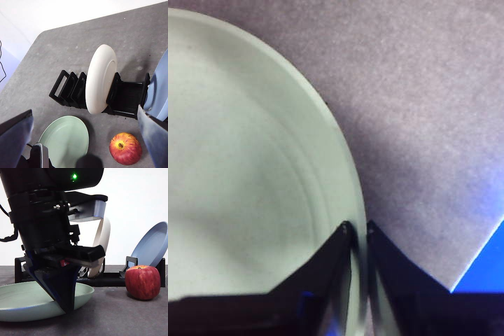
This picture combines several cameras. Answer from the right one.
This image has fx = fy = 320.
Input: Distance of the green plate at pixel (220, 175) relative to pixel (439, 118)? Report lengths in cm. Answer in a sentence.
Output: Taking depth into account, pixel (439, 118) and the green plate at pixel (220, 175) are 10.3 centimeters apart.
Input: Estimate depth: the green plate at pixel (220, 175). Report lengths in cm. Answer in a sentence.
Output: The green plate at pixel (220, 175) has a depth from the camera of 15.1 centimeters.
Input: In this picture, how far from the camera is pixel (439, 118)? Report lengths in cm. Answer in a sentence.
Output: In this image, the depth of pixel (439, 118) is roughly 14.0 centimeters.
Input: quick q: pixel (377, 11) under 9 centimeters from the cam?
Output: nope
